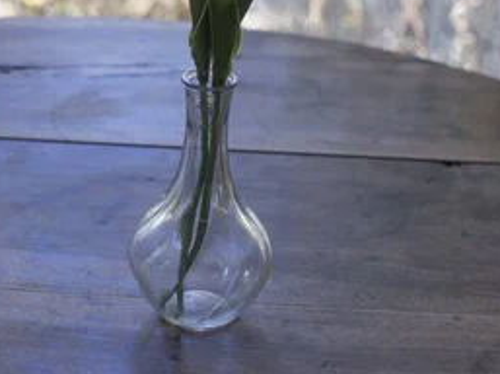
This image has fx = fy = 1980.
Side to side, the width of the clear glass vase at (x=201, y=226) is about 0.1 m.
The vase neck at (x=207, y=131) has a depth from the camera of 1.4 m.
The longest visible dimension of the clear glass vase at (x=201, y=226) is 0.2 m.
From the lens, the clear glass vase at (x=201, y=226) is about 1.4 m away.
